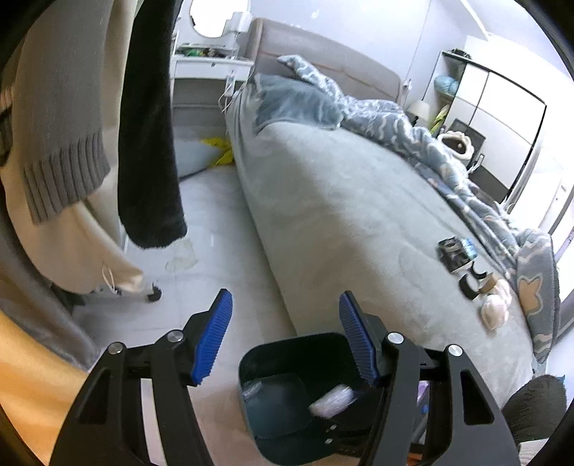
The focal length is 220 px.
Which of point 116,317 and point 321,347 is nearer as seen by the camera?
point 321,347

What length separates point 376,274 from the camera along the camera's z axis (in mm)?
343

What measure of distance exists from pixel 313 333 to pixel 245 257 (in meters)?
0.42

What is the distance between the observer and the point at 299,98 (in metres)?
0.85

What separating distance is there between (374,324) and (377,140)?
1120mm

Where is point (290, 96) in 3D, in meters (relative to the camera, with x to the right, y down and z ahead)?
(0.021, -0.623, 0.834)

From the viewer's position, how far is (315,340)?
14.75 inches

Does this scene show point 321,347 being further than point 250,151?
No

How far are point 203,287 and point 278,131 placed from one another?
0.61 m

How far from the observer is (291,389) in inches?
19.36

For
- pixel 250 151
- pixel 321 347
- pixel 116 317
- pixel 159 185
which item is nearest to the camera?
pixel 159 185

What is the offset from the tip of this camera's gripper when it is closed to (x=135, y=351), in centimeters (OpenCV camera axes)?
(-6.1, 1.2, -6.5)

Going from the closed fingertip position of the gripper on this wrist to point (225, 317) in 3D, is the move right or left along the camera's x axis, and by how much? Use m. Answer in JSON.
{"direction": "left", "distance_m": 0.031}

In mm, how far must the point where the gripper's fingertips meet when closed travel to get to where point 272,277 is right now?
658

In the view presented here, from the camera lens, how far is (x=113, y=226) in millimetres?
265

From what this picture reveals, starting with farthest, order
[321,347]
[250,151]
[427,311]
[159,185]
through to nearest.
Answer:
[250,151] → [321,347] → [159,185] → [427,311]

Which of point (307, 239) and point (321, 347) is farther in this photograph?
point (307, 239)

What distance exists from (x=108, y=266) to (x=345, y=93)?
73.86 inches

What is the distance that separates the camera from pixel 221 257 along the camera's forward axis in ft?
2.58

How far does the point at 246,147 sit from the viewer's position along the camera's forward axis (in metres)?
0.93

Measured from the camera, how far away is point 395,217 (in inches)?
16.66

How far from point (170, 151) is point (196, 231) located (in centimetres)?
56.8

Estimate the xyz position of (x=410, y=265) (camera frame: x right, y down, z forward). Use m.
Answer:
(0.215, 0.048, 0.332)

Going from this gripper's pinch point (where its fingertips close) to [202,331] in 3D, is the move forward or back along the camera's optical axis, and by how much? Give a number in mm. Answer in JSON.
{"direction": "back", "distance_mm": 50}

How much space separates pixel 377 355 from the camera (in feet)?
0.22

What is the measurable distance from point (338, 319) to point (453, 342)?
22.3cm

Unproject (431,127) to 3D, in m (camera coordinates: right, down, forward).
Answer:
(1.877, -1.410, 2.117)
